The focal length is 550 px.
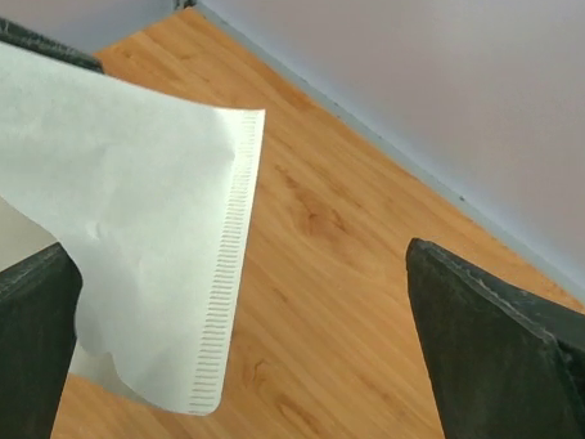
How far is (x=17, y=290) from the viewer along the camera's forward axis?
0.101 m

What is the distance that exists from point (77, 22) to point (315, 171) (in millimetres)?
437

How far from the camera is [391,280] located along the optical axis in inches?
26.18

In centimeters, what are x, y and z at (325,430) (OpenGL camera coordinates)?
(3.2, -20.7, -56.0)

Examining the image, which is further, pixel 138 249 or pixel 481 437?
pixel 138 249

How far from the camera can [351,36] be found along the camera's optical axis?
2.412ft

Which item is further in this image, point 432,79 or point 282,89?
point 282,89

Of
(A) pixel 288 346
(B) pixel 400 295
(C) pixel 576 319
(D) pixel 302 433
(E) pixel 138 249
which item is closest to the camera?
(C) pixel 576 319

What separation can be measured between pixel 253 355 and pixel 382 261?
0.195m

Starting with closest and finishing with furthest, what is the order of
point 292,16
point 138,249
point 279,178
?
1. point 138,249
2. point 279,178
3. point 292,16

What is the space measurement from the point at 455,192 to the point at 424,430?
0.316 m

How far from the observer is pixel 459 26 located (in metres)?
0.618

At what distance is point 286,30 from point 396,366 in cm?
49.9

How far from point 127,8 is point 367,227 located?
52.9 cm

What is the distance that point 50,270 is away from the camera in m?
0.115

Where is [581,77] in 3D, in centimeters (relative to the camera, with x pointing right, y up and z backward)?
(28.7, 14.2, -56.2)

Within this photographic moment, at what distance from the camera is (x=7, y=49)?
0.453 ft

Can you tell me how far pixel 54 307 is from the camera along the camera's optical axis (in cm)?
11.8

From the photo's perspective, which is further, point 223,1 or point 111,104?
point 223,1

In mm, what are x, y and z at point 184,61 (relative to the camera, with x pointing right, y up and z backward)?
(-166, 243, -824)

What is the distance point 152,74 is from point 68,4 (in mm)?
159

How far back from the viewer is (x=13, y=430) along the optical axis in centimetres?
9.9

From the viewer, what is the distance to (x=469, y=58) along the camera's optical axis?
633 mm
